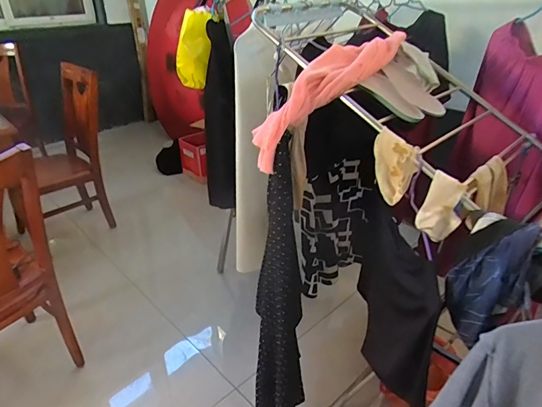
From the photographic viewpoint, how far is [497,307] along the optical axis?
648 mm

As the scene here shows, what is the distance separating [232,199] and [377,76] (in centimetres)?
84.5

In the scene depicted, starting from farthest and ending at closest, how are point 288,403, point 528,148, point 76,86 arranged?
1. point 76,86
2. point 288,403
3. point 528,148

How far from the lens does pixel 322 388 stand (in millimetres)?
1412

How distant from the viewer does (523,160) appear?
0.988 m

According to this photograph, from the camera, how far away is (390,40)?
1.020m

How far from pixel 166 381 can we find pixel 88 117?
56.50 inches

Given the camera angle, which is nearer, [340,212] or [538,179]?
[538,179]

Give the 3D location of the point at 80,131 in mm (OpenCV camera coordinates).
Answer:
(-1156, -437, 2342)

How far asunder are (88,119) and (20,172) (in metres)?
1.160

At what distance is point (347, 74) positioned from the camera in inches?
30.78

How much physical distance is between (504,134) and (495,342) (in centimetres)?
63.2

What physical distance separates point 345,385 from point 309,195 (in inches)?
27.44

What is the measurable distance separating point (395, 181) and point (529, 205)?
22.16 inches

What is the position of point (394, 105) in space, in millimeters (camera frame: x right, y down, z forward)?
(261, -208, 827)

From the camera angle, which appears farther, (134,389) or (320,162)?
(134,389)

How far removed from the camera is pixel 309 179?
4.560ft

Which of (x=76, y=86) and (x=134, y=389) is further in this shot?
(x=76, y=86)

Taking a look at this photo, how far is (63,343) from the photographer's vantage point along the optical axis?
4.946ft

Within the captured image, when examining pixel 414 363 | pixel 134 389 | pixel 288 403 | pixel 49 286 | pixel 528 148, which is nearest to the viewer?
pixel 414 363

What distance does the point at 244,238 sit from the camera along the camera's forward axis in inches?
64.55

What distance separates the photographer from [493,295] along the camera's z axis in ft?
2.081

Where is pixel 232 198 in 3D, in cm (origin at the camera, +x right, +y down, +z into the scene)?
(-15.5, -2.1, 156.2)
